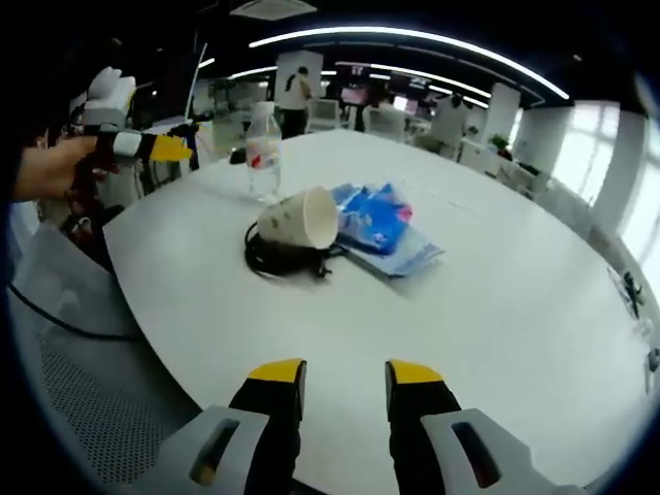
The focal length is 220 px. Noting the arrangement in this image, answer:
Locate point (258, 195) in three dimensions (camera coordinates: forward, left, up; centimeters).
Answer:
(36.7, 15.1, 11.4)

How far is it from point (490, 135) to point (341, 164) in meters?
5.726

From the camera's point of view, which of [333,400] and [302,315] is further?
[302,315]

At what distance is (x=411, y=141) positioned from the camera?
2434mm

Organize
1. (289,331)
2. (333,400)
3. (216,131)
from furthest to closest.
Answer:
1. (216,131)
2. (289,331)
3. (333,400)

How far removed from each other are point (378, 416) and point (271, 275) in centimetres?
18.7

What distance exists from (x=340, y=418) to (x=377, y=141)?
1.023 metres

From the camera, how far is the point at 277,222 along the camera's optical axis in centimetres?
22.9

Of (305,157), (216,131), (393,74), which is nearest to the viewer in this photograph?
(305,157)

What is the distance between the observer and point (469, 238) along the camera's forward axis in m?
0.364

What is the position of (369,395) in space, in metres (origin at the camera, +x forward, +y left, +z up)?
(0.159, -0.025, -0.117)

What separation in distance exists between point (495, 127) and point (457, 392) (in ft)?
20.225

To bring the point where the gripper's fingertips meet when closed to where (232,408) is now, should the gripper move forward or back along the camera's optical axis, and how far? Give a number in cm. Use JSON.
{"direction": "back", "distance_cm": 7.2}

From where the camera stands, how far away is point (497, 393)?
0.502 feet

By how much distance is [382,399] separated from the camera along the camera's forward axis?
0.512ft

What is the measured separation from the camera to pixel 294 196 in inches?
9.12

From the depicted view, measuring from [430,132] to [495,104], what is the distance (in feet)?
12.049

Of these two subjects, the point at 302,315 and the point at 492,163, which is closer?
the point at 302,315

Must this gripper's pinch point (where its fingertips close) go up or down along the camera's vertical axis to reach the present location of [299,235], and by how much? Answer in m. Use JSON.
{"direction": "up", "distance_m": 0.079}

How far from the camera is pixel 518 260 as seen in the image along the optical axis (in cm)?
33.8

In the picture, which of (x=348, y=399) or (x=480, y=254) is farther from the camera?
(x=480, y=254)

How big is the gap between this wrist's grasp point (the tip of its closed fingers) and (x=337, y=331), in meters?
0.079

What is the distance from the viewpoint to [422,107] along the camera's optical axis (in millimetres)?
2701

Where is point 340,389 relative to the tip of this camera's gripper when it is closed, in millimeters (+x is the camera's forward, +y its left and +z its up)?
(33, 11, -56)

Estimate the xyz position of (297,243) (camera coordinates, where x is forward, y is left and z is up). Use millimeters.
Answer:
(235, 47, 15)

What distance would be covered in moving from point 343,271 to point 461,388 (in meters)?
0.190

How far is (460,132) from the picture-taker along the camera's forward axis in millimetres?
2114
